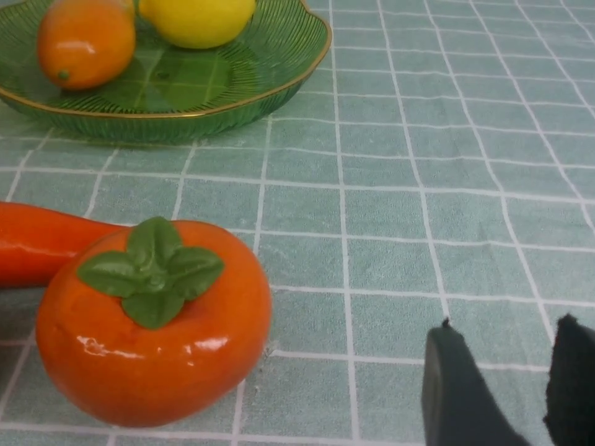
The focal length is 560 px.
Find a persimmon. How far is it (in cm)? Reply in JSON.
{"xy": [154, 313], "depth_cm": 19.6}
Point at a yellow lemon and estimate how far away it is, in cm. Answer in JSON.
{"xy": [198, 23], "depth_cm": 43.5}
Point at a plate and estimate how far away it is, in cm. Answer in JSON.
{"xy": [187, 93], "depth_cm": 41.5}
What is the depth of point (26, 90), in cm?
39.9
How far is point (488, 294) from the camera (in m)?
0.29
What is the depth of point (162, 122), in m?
0.34
